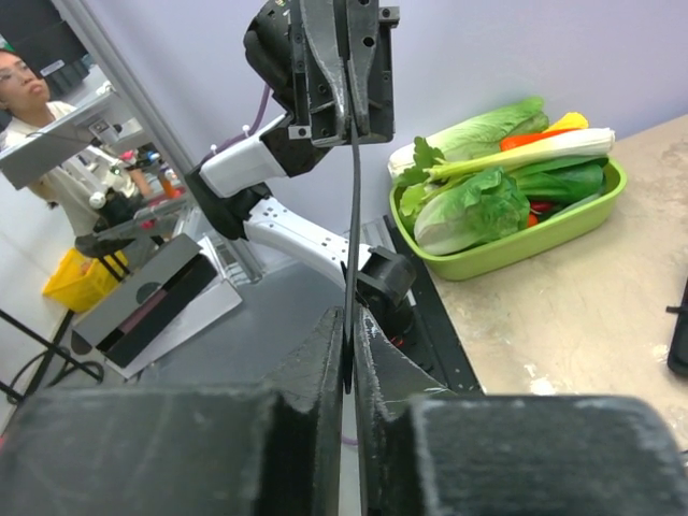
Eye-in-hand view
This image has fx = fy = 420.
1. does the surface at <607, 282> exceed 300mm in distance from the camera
yes
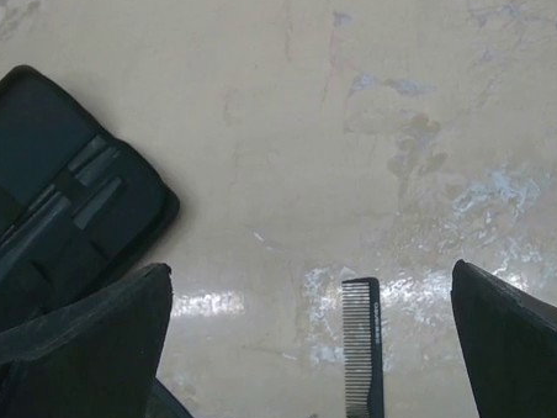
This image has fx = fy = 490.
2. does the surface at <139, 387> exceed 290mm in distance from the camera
no
